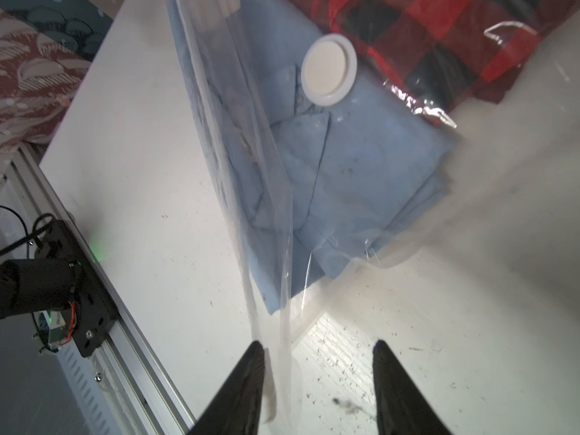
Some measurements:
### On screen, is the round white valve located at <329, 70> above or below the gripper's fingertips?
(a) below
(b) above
b

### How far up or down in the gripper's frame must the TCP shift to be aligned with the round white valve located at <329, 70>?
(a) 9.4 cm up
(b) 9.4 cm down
a

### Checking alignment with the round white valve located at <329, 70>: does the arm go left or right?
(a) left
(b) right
b

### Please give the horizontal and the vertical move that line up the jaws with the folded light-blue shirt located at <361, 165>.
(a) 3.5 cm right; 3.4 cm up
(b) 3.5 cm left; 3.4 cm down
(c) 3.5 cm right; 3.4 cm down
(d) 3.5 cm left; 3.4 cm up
a

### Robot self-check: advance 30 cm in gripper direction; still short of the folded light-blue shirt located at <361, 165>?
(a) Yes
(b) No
b

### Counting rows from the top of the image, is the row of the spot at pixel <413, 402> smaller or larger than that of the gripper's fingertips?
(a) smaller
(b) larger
b

